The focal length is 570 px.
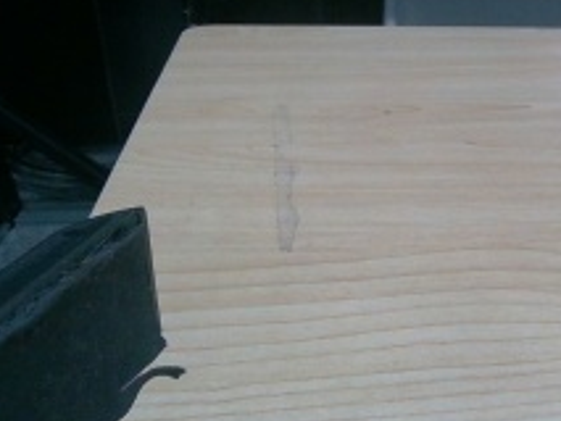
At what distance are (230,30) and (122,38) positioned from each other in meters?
1.08

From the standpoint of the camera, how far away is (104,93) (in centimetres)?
153.0

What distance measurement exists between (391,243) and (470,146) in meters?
0.10

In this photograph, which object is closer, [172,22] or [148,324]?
[148,324]

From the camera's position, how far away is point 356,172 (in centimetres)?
28.0

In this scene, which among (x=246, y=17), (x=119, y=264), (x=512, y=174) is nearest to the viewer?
(x=119, y=264)

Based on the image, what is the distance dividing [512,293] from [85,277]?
164 mm

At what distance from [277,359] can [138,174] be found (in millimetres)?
142

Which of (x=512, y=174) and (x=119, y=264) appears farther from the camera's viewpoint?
(x=512, y=174)

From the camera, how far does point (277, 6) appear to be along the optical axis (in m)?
1.71

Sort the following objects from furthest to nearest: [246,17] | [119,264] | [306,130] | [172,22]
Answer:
[246,17] → [172,22] → [306,130] → [119,264]

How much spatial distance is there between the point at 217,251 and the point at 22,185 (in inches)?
56.40

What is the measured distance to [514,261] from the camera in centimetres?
21.3

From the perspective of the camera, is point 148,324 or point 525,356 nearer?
point 148,324

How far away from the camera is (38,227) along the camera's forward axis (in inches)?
54.60

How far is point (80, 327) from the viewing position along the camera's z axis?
2.89 inches

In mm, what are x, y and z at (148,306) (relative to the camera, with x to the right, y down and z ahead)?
(-19, 14, 89)

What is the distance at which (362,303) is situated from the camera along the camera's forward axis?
19.9 cm

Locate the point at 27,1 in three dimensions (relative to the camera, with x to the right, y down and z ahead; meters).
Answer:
(-0.562, -0.476, 1.417)

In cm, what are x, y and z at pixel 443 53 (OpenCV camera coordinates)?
(13.0, -12.5, 44.2)

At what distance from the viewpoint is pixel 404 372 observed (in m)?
0.17

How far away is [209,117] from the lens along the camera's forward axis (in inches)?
13.64

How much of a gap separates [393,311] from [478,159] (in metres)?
0.13
